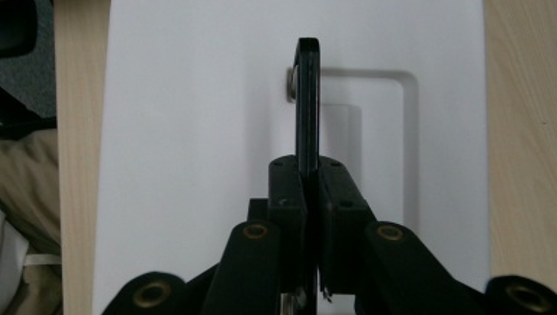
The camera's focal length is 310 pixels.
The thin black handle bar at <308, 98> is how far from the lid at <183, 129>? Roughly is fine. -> about 9 centimetres
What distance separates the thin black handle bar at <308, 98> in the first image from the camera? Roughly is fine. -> about 10 centimetres
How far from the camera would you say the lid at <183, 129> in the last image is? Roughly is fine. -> about 17 centimetres
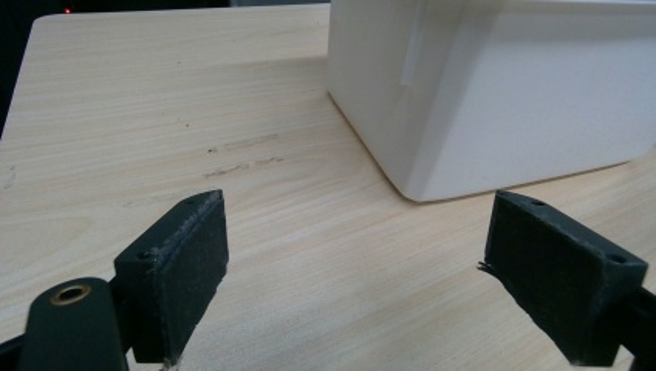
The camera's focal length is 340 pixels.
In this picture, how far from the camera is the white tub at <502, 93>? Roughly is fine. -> about 17 centimetres
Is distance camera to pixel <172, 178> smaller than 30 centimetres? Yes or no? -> yes
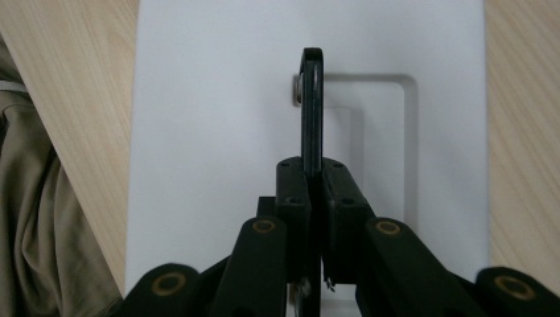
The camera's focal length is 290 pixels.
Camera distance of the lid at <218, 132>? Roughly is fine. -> about 19 centimetres
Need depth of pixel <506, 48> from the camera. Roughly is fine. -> about 18 centimetres
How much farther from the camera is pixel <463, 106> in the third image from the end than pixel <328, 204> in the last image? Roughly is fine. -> 9 centimetres
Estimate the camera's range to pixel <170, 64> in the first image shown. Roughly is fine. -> about 17 centimetres
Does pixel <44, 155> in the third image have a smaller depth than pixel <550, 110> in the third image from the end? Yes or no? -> yes
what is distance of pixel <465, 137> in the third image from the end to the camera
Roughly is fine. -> about 17 centimetres
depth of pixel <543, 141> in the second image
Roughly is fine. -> about 21 centimetres
